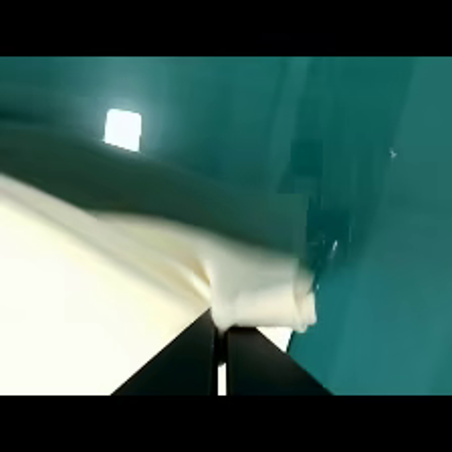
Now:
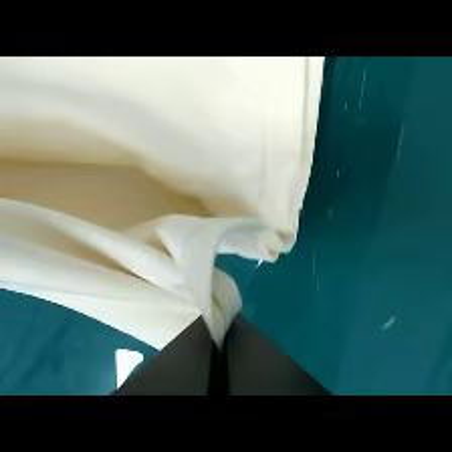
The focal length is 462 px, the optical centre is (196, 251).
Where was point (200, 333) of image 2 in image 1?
on the gripper
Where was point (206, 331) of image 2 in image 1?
on the gripper
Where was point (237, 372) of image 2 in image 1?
on the gripper
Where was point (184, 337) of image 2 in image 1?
on the gripper
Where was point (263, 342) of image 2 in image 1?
on the gripper
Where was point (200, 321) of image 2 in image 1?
on the gripper
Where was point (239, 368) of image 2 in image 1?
on the gripper
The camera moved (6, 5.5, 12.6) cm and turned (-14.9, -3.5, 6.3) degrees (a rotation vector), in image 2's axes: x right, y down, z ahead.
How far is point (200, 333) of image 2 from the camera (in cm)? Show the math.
Same point in image 1: it moves with the camera, so can't triangulate
Depth: about 13.9 cm
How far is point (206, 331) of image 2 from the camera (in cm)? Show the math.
Same point in image 1: it moves with the camera, so can't triangulate
Depth: about 14.0 cm
